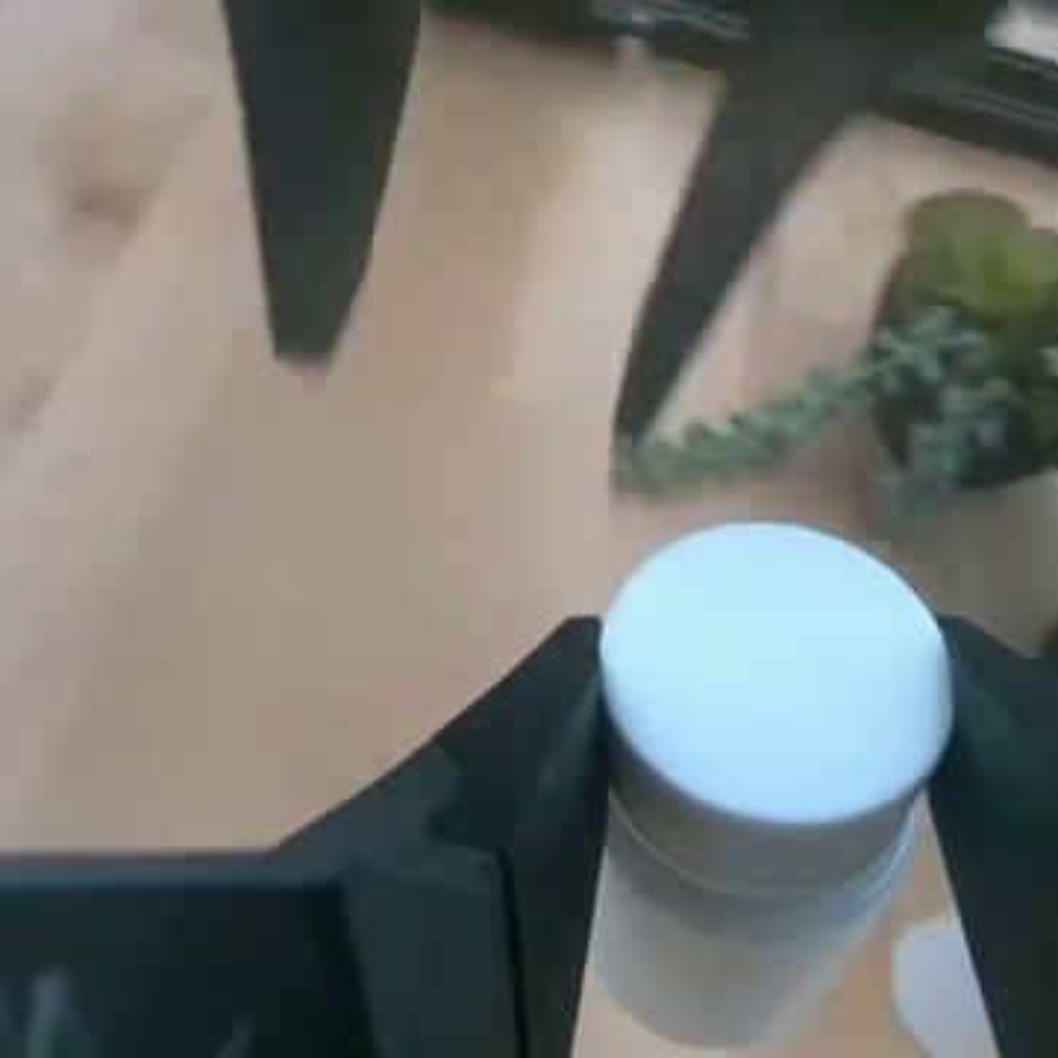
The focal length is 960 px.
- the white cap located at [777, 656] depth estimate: 99 millimeters.
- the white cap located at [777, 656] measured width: 33 millimeters.
